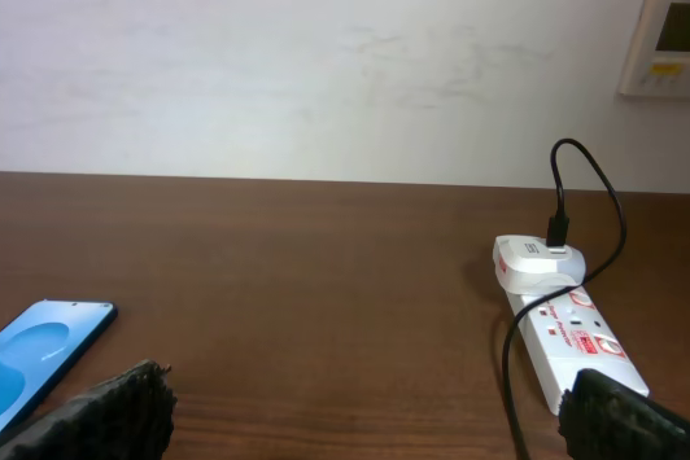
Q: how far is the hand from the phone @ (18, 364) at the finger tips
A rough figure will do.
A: 33 centimeters
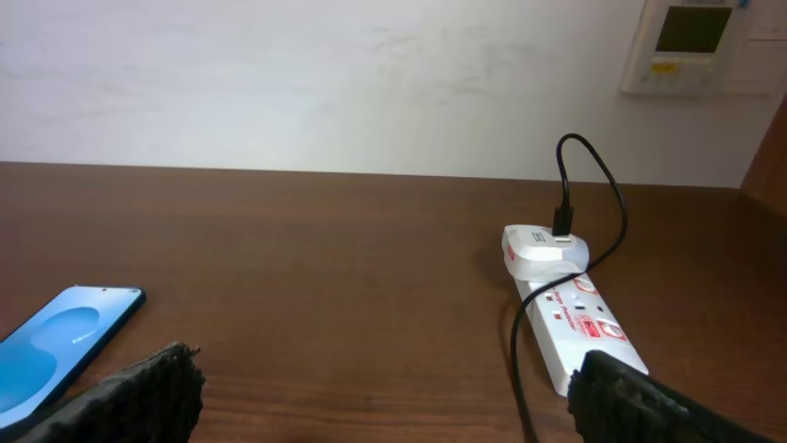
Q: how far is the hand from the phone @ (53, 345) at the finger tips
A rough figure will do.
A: 34 centimeters
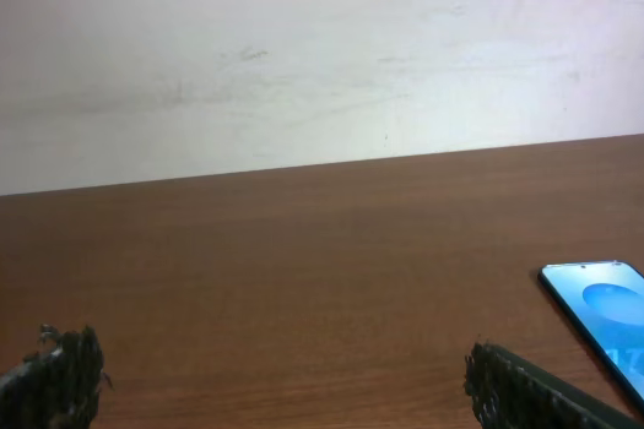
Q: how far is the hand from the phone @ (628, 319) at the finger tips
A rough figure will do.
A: 33 centimeters
